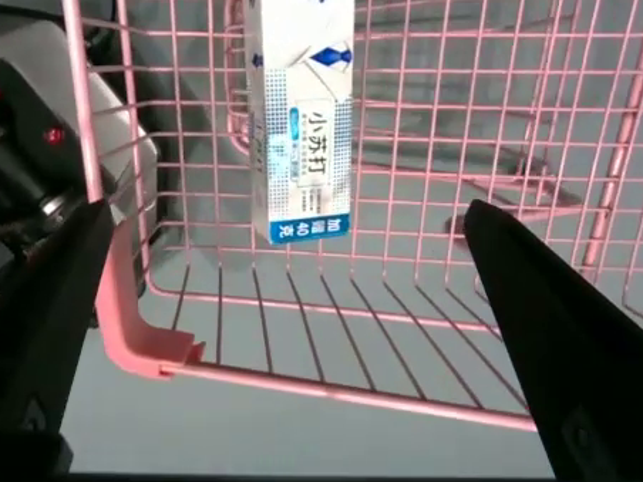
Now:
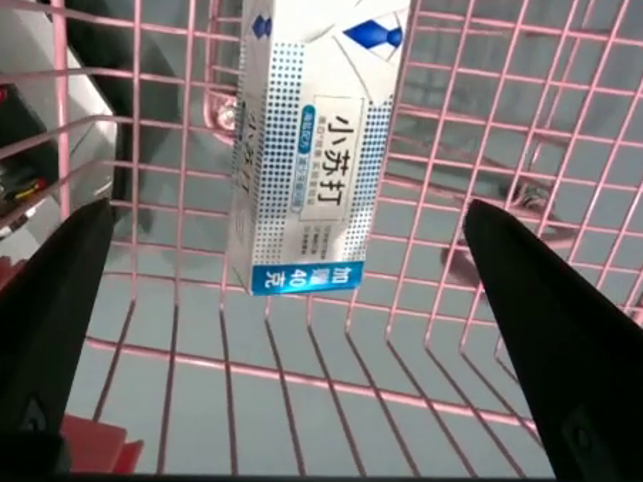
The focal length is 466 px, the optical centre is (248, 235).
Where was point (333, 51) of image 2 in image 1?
[305, 70]
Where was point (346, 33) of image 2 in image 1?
[312, 58]
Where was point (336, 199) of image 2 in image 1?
[321, 170]
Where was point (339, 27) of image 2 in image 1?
[307, 54]
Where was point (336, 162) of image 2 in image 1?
[318, 144]
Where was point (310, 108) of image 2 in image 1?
[295, 109]
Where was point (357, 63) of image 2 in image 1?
[323, 76]
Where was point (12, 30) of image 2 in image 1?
[65, 82]
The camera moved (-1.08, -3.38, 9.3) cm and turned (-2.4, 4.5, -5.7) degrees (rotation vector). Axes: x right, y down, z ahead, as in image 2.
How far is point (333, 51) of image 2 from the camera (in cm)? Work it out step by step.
Same point in image 1: (305, 70)
Lens distortion: small
With the camera's turn undone = (305, 70) rotated by (2.4, -4.5, 5.7) degrees = (286, 54)
Disparity in x = 286 - 333 = -47 px
Pixels from centre = 286 - 248 = 38 px
Depth = (focal length · move right - pixels from centre · move ahead) / disparity = (466 · (-1.08) - 38 · 9.3) / (-47) = (-503.28 - 353.4) / (-47) = -856.68 / (-47) = 18.2 cm
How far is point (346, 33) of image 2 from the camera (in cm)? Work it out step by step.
Same point in image 1: (312, 58)
Lens distortion: small
With the camera's turn undone = (312, 58) rotated by (2.4, -4.5, 5.7) degrees = (294, 43)
Disparity in x = 294 - 346 = -52 px
Pixels from centre = 294 - 248 = 46 px
Depth = (focal length · move right - pixels from centre · move ahead) / disparity = (466 · (-1.08) - 46 · 9.3) / (-52) = (-503.28 - 427.8) / (-52) = -931.08 / (-52) = 17.9 cm
